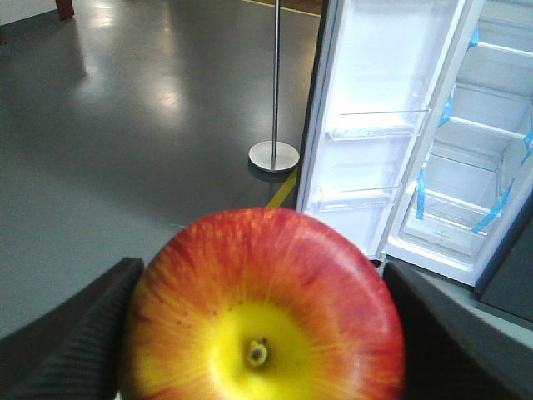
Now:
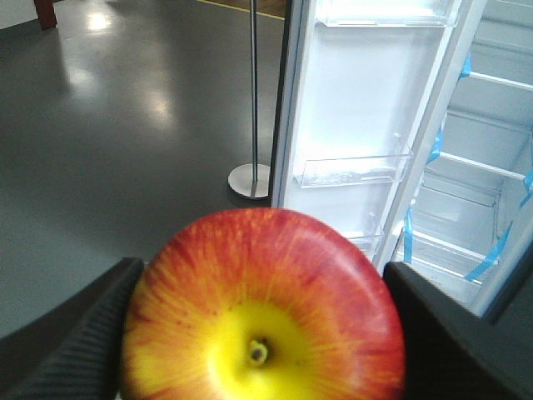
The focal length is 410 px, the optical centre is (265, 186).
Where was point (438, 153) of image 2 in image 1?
[448, 118]
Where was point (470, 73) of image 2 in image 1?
[478, 43]
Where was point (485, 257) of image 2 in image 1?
[489, 211]
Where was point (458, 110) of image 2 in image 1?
[465, 83]
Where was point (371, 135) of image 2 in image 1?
[393, 95]
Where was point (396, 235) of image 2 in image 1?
[409, 194]
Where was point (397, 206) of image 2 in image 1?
[413, 163]
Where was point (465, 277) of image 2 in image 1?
[471, 229]
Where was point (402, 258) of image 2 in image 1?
[415, 215]
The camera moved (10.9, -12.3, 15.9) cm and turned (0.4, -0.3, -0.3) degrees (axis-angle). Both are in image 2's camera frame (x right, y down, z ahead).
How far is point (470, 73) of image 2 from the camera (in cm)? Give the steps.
Match in image 1: (478, 43)
Lens distortion: small
Corrected for the turn = (478, 43) rotated by (-0.4, 0.3, 0.3) degrees = (481, 47)
Shift in y = 47 - 73 = -26 px
Pixels from centre = 47 - 186 = -139 px
Depth = (focal length * move down - pixels from centre * move ahead) / shift = (410 * (-12.3) - (-139) * 15.9) / (-26) = (-5043 - (-2210.1)) / (-26) = -2832.9 / (-26) = 109.0 cm
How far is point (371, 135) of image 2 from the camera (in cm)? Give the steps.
Match in image 1: (393, 95)
Lens distortion: small
Corrected for the turn = (393, 95) rotated by (-0.4, 0.3, 0.3) degrees = (396, 99)
Shift in y = 99 - 135 = -36 px
Pixels from centre = 99 - 186 = -87 px
Depth = (focal length * move down - pixels from centre * move ahead) / shift = (410 * (-12.3) - (-87) * 15.9) / (-36) = (-5043 - (-1383.3)) / (-36) = -3659.7 / (-36) = 101.7 cm
